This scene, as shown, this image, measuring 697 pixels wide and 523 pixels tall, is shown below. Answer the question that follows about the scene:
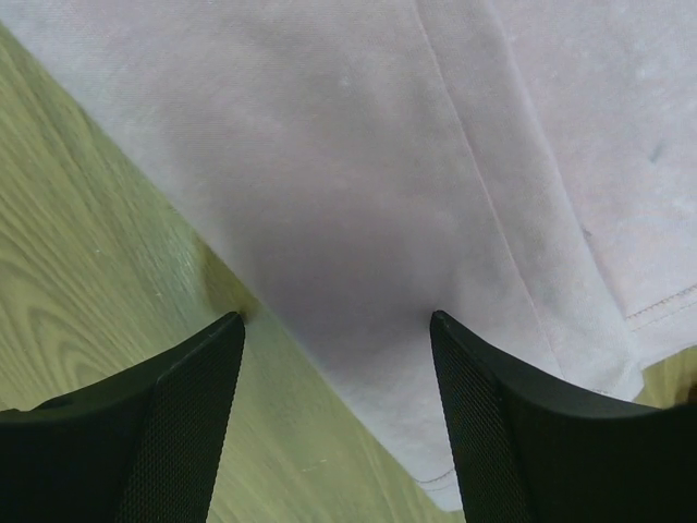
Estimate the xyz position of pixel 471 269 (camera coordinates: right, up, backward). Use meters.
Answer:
(0.042, -0.002, -0.150)

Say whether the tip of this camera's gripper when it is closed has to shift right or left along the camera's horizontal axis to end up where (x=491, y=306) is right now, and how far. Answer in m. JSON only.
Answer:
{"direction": "right", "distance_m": 0.058}

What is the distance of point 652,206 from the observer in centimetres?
14.4

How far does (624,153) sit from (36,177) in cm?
17.8

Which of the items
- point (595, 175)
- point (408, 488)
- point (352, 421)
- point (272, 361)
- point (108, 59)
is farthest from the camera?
point (408, 488)

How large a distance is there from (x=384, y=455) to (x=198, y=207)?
139mm

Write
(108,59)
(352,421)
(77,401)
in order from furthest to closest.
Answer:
(352,421)
(108,59)
(77,401)

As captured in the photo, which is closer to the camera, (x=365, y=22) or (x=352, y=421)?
(x=365, y=22)

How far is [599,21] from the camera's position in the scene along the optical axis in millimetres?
114

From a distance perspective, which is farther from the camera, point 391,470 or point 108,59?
point 391,470

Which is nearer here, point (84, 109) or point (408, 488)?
point (84, 109)

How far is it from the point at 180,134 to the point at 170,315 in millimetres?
64

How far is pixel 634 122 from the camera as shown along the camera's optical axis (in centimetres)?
12.9

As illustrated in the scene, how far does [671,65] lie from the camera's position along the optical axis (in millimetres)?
122

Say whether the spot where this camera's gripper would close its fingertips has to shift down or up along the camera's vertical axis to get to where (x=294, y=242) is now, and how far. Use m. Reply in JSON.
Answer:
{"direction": "up", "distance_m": 0.027}

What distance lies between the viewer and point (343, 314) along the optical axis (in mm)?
154

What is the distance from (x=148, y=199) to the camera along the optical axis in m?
0.129

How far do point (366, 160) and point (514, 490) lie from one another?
9.1 cm

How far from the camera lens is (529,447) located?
65mm

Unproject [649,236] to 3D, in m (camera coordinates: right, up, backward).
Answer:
(0.105, 0.009, -0.149)

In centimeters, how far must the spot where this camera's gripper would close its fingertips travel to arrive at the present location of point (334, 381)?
3.5

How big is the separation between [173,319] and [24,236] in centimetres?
5.2

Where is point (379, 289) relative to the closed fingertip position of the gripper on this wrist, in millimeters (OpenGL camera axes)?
(16, 11, -2)

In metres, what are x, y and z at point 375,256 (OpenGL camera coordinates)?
(0.008, 0.002, -0.144)

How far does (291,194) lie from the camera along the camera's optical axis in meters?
0.130

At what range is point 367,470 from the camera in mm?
200

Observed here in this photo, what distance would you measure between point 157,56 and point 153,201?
0.041 metres
